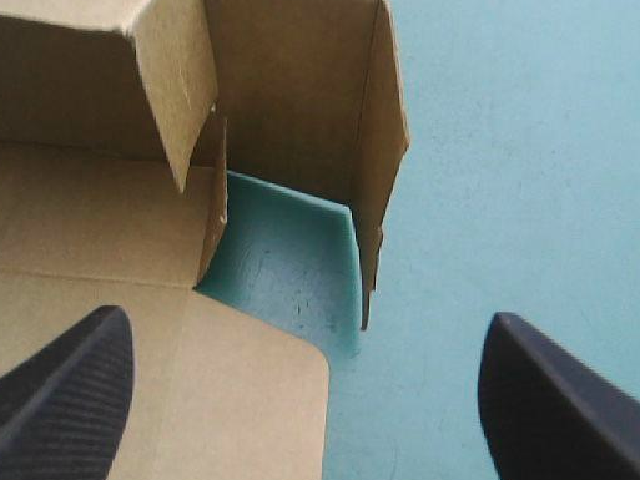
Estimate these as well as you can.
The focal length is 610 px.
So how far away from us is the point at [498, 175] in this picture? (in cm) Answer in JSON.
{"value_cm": 47.4}

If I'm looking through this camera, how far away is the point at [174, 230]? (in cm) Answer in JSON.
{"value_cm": 43.6}

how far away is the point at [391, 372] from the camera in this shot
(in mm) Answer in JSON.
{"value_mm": 407}

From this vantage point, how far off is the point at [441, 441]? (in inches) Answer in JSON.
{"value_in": 15.4}

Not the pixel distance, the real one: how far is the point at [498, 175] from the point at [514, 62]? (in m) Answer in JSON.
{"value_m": 0.116}

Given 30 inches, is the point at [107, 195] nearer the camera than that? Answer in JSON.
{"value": true}

